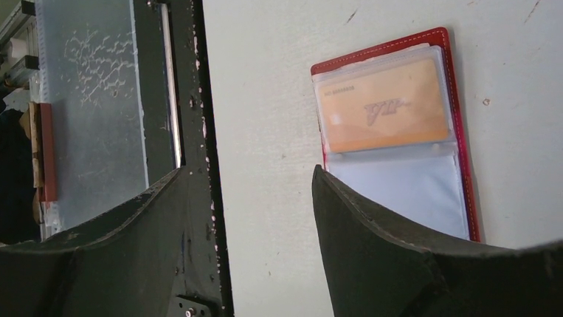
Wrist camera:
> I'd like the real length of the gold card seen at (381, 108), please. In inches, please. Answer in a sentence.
Along its longest axis, the gold card seen at (381, 108) measures 3.4in.
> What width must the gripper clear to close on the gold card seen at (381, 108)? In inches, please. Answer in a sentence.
For the gold card seen at (381, 108), the width is 2.1in.
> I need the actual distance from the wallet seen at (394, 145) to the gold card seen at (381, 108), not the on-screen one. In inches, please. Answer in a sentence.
The gold card seen at (381, 108) lies at a distance from the wallet seen at (394, 145) of about 1.1in.
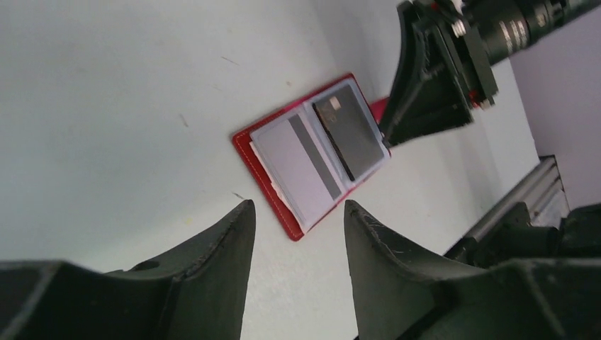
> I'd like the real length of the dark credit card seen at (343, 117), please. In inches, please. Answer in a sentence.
Along its longest axis, the dark credit card seen at (343, 117) measures 3.3in.
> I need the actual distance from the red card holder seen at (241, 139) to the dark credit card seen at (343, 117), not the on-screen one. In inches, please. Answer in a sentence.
The dark credit card seen at (343, 117) lies at a distance from the red card holder seen at (241, 139) of about 4.3in.
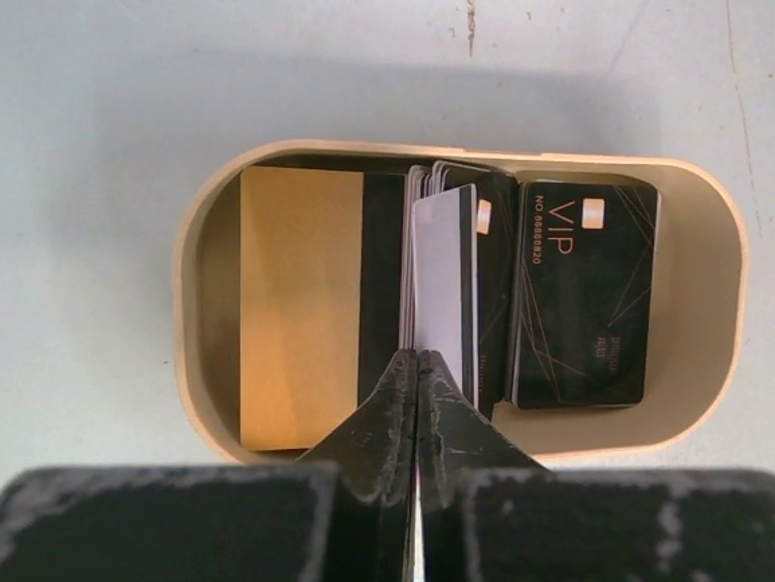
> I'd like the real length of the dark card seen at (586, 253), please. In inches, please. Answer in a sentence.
Along its longest axis, the dark card seen at (586, 253) measures 3.3in.
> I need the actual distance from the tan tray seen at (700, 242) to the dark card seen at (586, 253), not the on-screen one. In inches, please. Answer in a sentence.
The dark card seen at (586, 253) lies at a distance from the tan tray seen at (700, 242) of about 1.7in.
